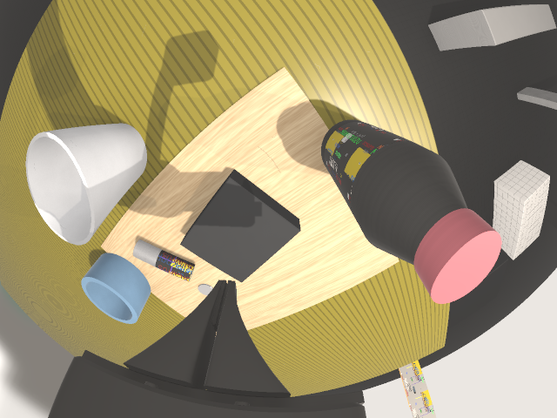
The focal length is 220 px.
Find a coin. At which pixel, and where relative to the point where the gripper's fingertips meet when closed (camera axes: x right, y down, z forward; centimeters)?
(204,289), offset (-6.2, 5.6, 13.1)

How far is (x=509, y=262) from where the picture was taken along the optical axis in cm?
141.1

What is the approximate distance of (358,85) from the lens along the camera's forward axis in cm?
14.7

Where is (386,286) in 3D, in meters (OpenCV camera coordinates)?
(0.142, 0.102, 0.256)

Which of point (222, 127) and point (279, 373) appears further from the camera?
point (279, 373)

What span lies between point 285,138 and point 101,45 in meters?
0.202

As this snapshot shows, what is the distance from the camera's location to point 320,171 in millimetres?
180

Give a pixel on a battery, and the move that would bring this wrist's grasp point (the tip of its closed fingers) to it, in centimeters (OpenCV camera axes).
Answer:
[164, 260], offset (-9.2, 1.2, 9.0)

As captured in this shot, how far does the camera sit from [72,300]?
1.046ft

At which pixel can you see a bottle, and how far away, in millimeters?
[411, 207], 65 millimeters

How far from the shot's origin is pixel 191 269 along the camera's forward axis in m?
0.217

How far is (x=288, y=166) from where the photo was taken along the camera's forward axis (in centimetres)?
17.9

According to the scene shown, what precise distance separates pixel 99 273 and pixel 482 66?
1.673 m

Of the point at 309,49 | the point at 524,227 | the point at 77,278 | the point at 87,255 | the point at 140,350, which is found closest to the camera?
the point at 309,49

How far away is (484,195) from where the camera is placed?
105.0 cm

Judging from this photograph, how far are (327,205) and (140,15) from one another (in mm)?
244

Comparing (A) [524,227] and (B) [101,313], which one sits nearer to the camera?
(B) [101,313]

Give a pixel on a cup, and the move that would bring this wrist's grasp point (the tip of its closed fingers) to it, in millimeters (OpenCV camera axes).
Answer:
[98, 168], offset (-82, -67, -15)

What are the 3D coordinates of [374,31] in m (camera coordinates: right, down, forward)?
(0.076, -0.139, 0.124)

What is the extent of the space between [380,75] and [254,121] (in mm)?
109

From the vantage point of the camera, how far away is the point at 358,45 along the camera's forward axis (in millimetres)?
131

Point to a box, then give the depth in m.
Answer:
(240, 228), 0.183 m
